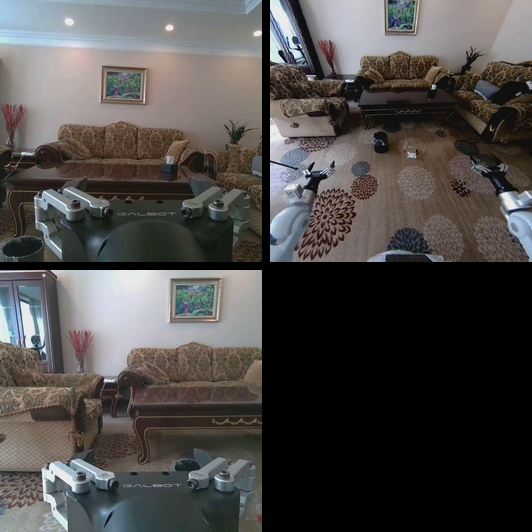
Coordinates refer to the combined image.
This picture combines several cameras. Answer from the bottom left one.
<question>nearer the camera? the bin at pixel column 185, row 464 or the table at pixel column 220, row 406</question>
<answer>the bin</answer>
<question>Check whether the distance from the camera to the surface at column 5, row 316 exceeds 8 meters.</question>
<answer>no</answer>
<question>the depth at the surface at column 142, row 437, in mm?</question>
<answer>1707 millimeters</answer>
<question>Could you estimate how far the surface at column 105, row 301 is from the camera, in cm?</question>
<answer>342.3 centimeters</answer>
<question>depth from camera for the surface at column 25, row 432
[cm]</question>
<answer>149.0 centimeters</answer>
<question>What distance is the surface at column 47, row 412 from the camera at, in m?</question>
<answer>1.322 meters</answer>
